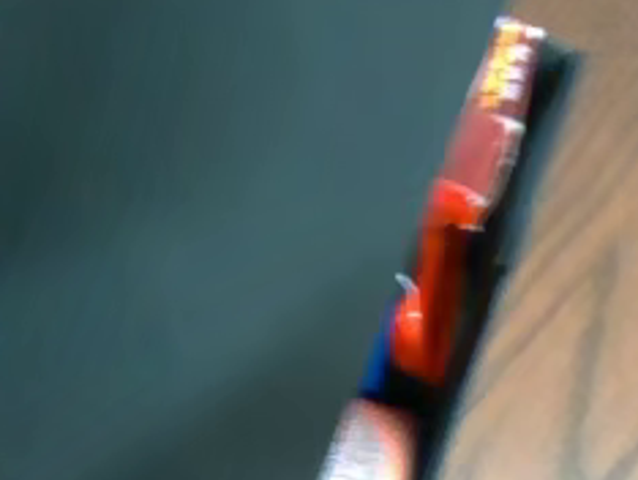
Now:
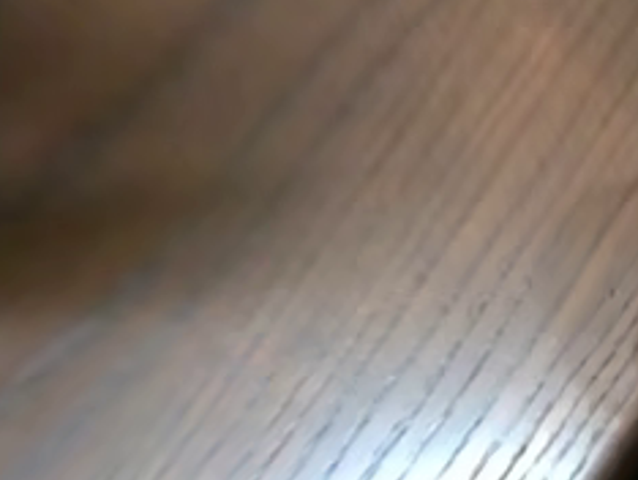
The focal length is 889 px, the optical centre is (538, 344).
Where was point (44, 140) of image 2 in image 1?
[611, 465]
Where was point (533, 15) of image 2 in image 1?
out of view
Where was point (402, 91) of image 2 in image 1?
out of view
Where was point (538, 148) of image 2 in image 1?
out of view
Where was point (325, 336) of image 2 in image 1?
out of view
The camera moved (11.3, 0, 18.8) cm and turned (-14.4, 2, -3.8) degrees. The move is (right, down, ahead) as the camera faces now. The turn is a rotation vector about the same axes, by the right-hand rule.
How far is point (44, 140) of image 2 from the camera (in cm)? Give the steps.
Same point in image 1: (611, 465)
Lens distortion: small
Corrected for the turn = (611, 465) rotated by (14.4, -2, 3.8) degrees = (579, 244)
Parallax in x = 579 - 44 = 535 px
Pixels from centre = 579 - 538 = 41 px
Depth = (focal length * move right - pixels from centre * move ahead) / parallax = (889 * 11.3 - 41 * 18.8) / 535 = (10045.7 - 770.8) / 535 = 9274.9 / 535 = 17.3 cm
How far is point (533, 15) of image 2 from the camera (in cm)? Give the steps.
Same point in image 1: out of view, so can't triangulate
Estimated depth ~ 21.2 cm
